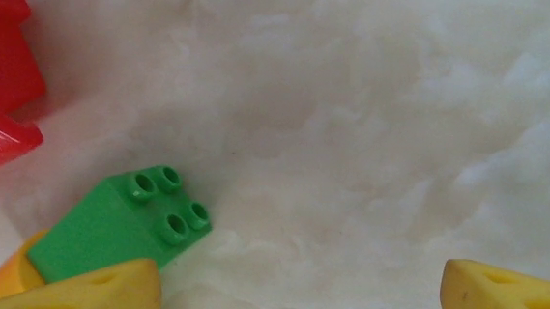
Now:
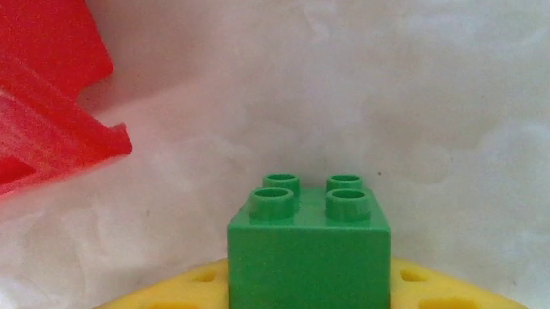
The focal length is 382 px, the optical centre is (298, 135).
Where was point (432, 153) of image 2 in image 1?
[269, 135]
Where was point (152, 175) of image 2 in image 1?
[75, 166]
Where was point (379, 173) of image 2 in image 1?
[233, 153]
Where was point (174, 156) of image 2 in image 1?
[90, 151]
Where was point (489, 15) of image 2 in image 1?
[300, 30]
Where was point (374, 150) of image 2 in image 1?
[228, 136]
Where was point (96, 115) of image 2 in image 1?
[35, 124]
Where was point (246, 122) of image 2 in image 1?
[139, 121]
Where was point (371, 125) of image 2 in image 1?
[225, 117]
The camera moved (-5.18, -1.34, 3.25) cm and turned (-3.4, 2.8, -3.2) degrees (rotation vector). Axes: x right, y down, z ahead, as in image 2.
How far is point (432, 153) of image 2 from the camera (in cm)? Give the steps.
Match in image 1: (269, 135)
Lens distortion: small
With the camera's turn undone = (269, 135) rotated by (3.4, -2.8, 3.2) degrees = (251, 110)
Disparity in x = 251 − 432 = -181 px
Pixels from centre = 251 − 298 = -47 px
Depth = (focal length × move right − pixels from centre × move ahead) / disparity = (382 × (-5.18) − (-47) × 3.25) / (-181) = (-1978.76 − (-152.75)) / (-181) = -1826.01 / (-181) = 10.1 cm
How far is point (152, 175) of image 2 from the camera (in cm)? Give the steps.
Match in image 1: (75, 166)
Lens distortion: small
With the camera's turn undone = (75, 166) rotated by (3.4, -2.8, 3.2) degrees = (49, 131)
Disparity in x = 49 − 152 = -103 px
Pixels from centre = 49 − 298 = -249 px
Depth = (focal length × move right − pixels from centre × move ahead) / disparity = (382 × (-5.18) − (-249) × 3.25) / (-103) = (-1978.76 − (-809.25)) / (-103) = -1169.51 / (-103) = 11.4 cm
